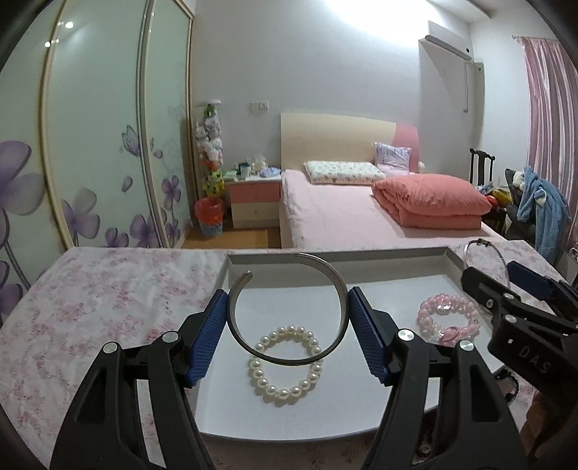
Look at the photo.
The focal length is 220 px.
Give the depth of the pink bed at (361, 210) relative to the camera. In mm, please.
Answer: It's 1300 millimetres away.
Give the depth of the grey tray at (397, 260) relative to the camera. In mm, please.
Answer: It's 283 millimetres away.
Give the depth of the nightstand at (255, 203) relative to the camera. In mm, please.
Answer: It's 1916 millimetres away.
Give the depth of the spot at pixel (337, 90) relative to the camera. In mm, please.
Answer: It's 1805 millimetres away.
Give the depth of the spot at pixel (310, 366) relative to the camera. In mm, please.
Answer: It's 168 millimetres away.
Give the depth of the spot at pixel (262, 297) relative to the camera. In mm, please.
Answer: It's 249 millimetres away.
